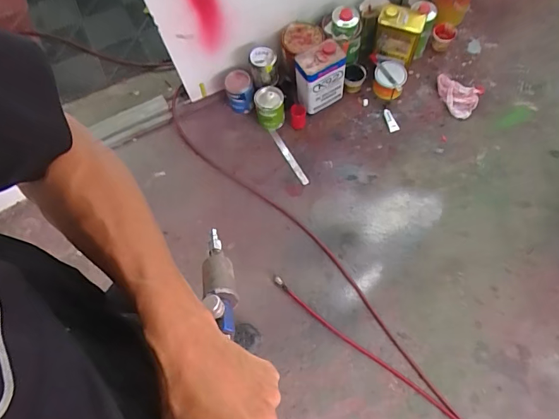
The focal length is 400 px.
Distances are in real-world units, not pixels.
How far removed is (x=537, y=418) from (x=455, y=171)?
2.802ft

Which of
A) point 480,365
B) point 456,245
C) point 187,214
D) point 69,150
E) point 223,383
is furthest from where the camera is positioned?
point 187,214

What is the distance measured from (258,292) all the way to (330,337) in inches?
11.25

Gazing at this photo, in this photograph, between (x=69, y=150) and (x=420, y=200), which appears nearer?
(x=69, y=150)

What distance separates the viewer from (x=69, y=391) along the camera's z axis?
0.846ft

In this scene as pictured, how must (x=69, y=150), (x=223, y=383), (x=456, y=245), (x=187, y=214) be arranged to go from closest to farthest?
(x=223, y=383) < (x=69, y=150) < (x=456, y=245) < (x=187, y=214)

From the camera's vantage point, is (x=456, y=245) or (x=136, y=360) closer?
(x=136, y=360)

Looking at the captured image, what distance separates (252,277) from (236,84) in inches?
34.64

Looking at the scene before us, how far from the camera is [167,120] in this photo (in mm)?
1820

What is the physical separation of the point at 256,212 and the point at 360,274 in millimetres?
440

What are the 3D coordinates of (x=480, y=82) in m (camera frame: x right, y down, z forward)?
(0.866, -0.547, 1.670)

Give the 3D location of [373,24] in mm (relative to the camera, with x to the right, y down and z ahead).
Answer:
(419, -821, 1757)

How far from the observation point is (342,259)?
141.7 cm

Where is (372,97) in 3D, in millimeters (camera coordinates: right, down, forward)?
(402, -481, 1697)

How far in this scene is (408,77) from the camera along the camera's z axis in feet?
5.707

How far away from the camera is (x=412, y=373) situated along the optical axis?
1257mm

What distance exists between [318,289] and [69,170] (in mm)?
1127

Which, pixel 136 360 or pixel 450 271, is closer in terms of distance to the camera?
pixel 136 360

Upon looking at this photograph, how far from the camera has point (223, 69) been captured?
1743 millimetres

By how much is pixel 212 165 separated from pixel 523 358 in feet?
4.350

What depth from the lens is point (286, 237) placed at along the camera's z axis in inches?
57.13

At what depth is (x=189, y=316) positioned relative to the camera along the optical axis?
0.328 metres

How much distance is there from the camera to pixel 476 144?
1.564m
